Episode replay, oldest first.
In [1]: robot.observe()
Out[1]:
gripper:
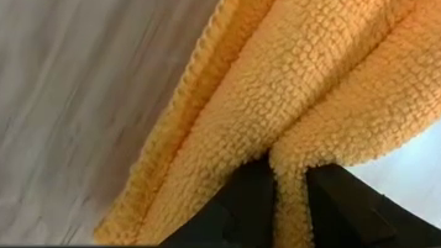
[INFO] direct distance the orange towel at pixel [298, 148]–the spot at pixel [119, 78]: 0.039 m
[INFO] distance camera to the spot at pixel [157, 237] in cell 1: 0.090 m
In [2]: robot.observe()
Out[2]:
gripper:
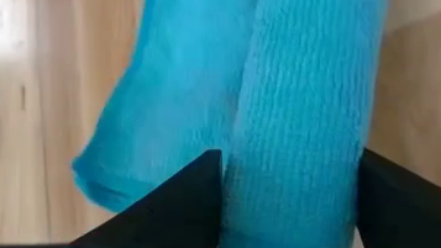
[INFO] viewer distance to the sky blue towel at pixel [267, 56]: 0.105 m
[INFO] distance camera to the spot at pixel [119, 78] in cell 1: 0.076 m
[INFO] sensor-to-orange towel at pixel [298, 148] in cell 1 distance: 0.085 m
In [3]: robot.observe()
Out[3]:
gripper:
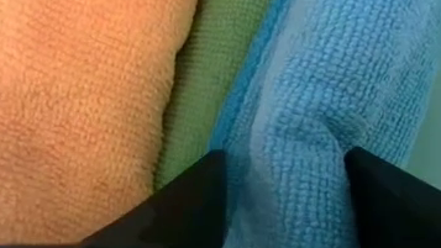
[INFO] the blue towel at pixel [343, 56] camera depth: 0.098 m
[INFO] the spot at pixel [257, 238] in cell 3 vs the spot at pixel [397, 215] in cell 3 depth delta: 0.028 m
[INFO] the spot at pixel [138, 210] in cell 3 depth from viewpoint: 0.072 m
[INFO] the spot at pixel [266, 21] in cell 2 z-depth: 0.108 m
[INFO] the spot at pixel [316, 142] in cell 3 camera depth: 0.097 m
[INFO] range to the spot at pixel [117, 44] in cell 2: 0.207 m
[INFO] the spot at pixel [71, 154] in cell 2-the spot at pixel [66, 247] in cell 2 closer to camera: the spot at pixel [66, 247] in cell 2
